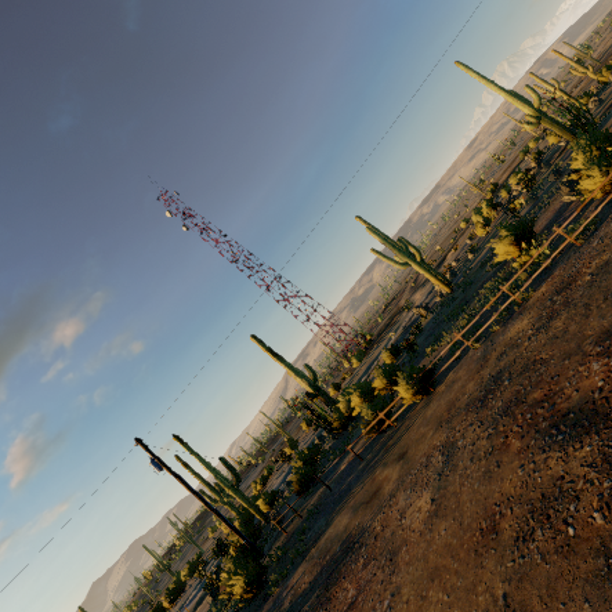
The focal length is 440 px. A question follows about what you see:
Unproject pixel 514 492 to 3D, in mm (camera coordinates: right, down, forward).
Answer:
(3459, 3057, 7589)

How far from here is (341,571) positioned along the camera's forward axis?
12804 mm

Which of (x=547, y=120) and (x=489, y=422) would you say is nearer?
(x=489, y=422)

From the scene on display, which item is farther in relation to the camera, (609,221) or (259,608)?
(259,608)

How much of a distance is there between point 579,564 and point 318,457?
26837 millimetres

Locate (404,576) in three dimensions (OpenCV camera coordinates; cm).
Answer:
(194, 529, 912)

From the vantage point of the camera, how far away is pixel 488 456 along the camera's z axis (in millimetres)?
9281

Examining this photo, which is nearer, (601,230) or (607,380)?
(607,380)

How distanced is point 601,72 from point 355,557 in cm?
6072

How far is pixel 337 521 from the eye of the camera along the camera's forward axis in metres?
16.9

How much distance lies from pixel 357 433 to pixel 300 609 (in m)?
13.5

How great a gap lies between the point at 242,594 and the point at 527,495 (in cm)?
1599

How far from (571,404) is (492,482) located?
6.65 feet

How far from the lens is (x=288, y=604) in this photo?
1508 cm

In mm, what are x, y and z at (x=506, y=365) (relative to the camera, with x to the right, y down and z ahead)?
(5553, 1600, 12434)

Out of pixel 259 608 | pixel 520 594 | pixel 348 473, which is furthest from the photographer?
pixel 348 473

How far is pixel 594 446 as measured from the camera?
6534mm

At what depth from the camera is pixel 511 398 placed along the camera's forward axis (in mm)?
10257

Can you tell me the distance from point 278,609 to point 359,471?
5930mm

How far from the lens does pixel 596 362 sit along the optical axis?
795 centimetres

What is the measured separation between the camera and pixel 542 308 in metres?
13.0

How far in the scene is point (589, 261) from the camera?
12.3 m

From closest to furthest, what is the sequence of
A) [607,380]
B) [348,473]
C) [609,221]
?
[607,380], [609,221], [348,473]
